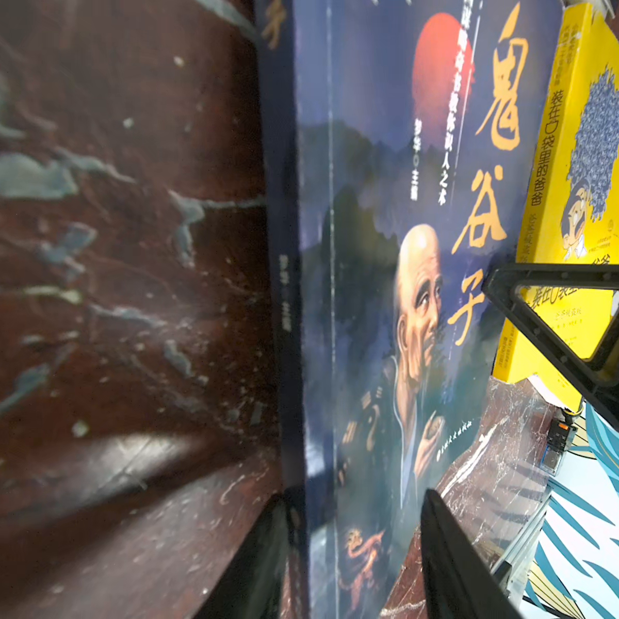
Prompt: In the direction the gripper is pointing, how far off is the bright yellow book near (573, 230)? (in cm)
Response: Approx. 18.7 cm.

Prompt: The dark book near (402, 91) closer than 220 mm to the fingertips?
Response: Yes.

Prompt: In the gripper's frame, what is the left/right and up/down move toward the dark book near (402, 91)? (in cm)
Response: Right by 1.3 cm, then up by 9.5 cm.

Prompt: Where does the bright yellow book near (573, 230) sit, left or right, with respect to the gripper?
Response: Right.

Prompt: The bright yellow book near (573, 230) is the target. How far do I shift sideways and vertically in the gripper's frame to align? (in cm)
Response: Right by 16.0 cm, then up by 2.1 cm.

